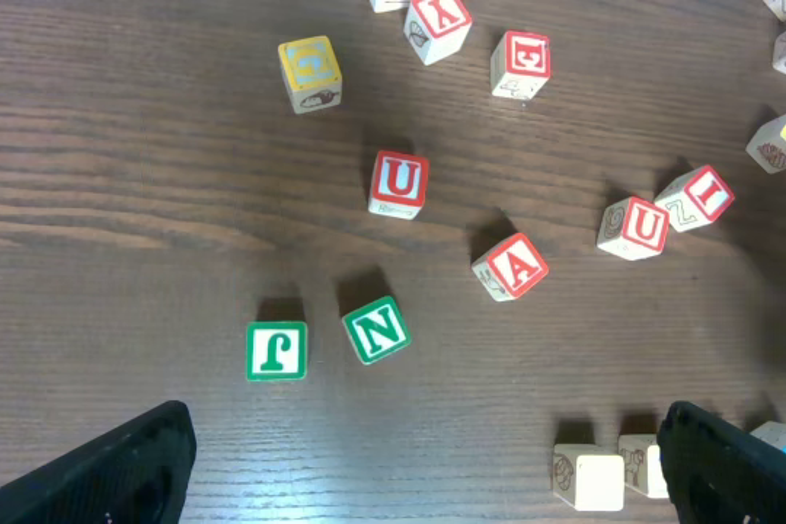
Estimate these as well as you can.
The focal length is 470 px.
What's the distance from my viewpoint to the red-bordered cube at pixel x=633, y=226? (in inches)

11.8 in

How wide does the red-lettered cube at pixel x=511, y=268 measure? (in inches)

1.5 in

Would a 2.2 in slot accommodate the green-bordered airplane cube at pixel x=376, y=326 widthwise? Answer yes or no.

yes

